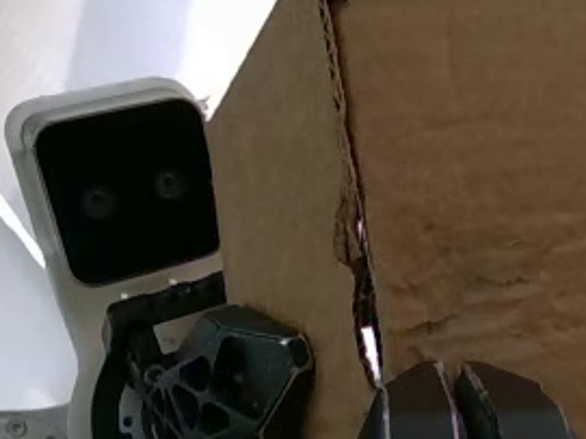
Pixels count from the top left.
What distance is the spot at pixel <158, 403> from the camera at, in mm? Answer in a sentence.
Answer: It's roughly 179 millimetres from the lens.
distance camera the spot at pixel <158, 327>
Report lengths in mm. Tell me briefly.
Answer: About 197 millimetres from the camera.
The spot at pixel <24, 420>: less than 400 millimetres from camera? Yes or no?
Answer: Yes.
Tell me the depth offset from the spot at pixel <507, 143> to the spot at pixel <176, 156>. Report lengths in mm. Answer in a sentence.
Answer: Depth difference is 101 millimetres.
